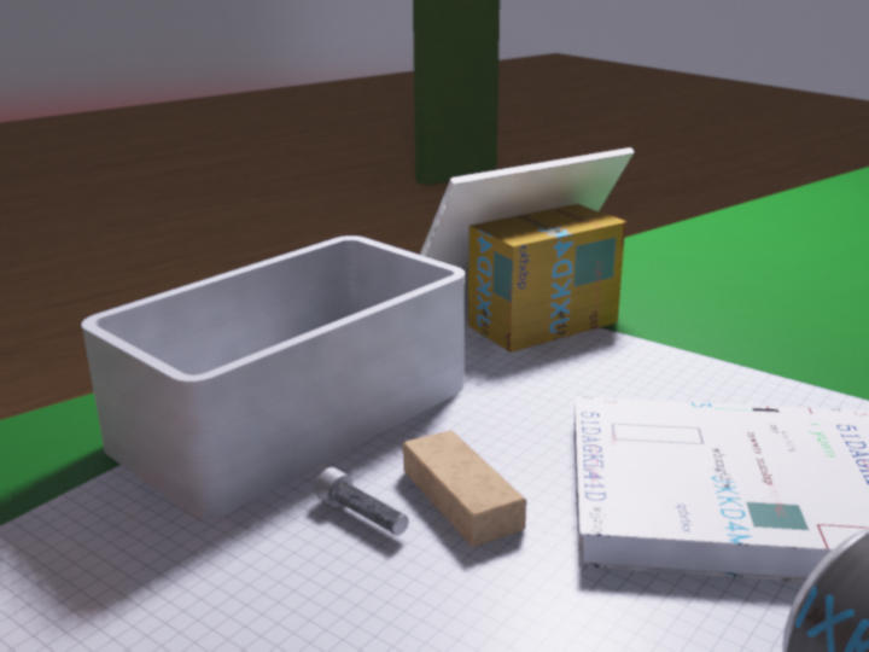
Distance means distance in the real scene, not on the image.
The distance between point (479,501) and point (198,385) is 13 centimeters.
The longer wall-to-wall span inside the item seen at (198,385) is 17 centimeters.
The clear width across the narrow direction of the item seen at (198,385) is 9 centimeters.
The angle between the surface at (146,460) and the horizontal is 90 deg.
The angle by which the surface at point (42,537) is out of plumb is 90 deg.
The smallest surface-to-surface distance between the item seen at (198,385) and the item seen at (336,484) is 2 centimeters.
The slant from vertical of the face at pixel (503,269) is 0 deg.
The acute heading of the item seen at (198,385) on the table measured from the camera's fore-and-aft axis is 43 deg.
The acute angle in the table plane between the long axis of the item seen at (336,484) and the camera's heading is 47 deg.
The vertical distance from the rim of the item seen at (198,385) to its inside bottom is 6 centimeters.
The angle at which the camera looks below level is 24 deg.
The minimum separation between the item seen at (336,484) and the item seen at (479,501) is 2 centimeters.
